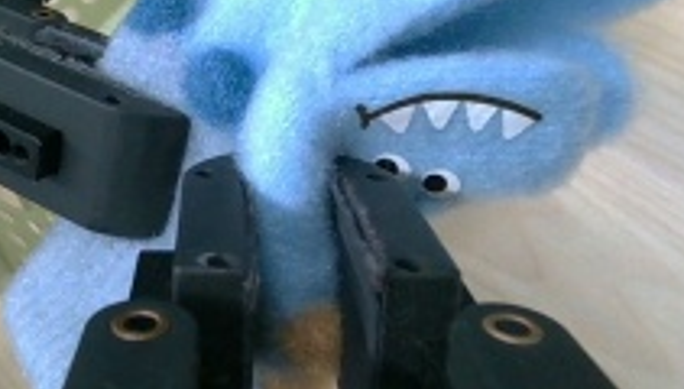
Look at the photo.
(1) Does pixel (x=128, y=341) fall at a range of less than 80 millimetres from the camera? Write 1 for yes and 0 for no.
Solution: 1
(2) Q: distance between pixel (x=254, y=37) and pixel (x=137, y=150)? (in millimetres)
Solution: Roughly 31 millimetres.
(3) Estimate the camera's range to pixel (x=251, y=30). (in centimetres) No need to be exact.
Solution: 12 centimetres or so.
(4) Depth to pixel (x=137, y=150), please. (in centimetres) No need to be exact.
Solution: Roughly 11 centimetres from the viewpoint.
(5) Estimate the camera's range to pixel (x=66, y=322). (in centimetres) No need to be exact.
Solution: Roughly 13 centimetres.
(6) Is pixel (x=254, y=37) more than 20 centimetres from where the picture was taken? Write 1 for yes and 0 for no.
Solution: 0
